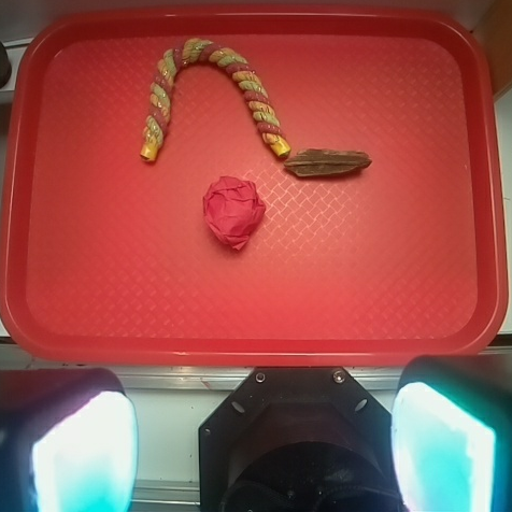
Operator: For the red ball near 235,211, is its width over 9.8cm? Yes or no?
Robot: No.
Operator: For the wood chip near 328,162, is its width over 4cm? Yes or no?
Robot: No.
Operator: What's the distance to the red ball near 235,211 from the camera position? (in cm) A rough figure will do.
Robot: 26cm.
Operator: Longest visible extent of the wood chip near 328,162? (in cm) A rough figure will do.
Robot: 7cm.
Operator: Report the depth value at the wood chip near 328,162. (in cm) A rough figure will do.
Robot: 29cm.
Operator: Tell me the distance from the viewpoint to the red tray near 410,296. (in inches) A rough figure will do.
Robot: 11in.
